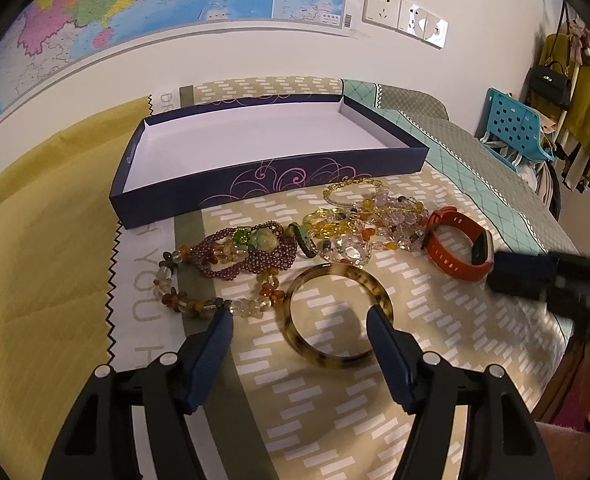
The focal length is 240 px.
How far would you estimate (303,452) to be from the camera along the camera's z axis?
7.9 centimetres

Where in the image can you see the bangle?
[339,316]

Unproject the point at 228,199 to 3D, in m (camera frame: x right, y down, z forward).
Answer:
(-0.051, -0.031, 0.180)

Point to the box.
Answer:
(273, 170)

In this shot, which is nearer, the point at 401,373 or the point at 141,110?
the point at 401,373

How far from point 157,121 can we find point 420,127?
16.63 inches

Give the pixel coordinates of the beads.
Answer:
(281, 238)

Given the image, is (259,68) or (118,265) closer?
(118,265)

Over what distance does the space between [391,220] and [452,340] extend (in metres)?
0.099

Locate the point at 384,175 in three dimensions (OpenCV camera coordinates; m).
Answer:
(0.089, -0.065, 0.226)

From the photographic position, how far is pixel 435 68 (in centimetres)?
43.0

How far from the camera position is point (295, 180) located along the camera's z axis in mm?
190

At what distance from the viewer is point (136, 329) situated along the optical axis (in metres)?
0.110

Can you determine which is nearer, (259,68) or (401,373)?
(401,373)

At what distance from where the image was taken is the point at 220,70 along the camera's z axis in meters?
0.319

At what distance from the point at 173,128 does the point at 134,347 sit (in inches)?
10.66

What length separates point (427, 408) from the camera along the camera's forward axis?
0.150 ft

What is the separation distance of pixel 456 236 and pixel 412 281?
7.9cm

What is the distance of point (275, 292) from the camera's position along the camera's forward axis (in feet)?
0.439

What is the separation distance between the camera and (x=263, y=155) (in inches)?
9.14
